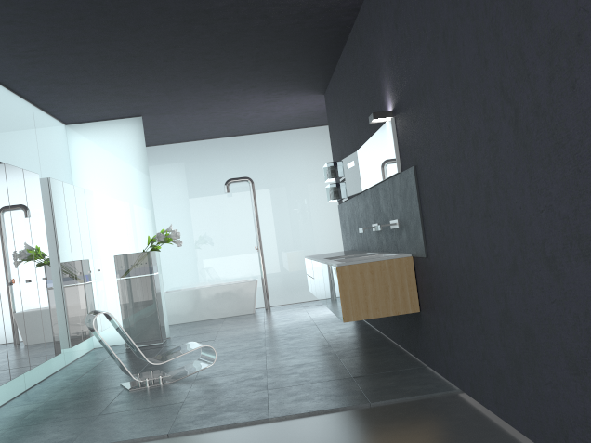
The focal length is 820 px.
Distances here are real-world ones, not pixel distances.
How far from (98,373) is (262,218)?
780 centimetres

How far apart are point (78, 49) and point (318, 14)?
271 centimetres

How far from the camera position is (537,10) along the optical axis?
3781 millimetres

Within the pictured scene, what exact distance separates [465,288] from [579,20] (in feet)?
9.39

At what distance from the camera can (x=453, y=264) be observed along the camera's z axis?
6131 mm

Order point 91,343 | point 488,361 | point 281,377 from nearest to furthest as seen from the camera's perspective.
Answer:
1. point 488,361
2. point 281,377
3. point 91,343

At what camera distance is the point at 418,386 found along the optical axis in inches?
270

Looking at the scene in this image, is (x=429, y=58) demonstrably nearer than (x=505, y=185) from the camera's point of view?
No

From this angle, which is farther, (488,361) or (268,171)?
(268,171)

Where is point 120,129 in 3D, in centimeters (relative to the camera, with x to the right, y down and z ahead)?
(-294, -155, 1407)

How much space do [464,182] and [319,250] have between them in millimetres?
12520

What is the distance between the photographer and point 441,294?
6.70 m

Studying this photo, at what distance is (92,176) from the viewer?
14038 mm

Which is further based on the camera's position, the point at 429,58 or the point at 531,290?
the point at 429,58

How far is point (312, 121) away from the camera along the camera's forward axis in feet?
56.6

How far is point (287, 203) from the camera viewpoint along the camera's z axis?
17995 millimetres

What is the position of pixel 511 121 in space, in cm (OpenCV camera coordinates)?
(116, -54, 436)

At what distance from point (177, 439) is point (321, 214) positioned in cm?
1199

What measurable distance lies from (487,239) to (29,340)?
224 inches

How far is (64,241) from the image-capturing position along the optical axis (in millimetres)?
11171

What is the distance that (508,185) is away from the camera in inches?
179

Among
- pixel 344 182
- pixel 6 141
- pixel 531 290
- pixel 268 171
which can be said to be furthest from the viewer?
pixel 268 171

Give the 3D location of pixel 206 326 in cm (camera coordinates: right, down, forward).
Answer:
(-162, 193, 1528)
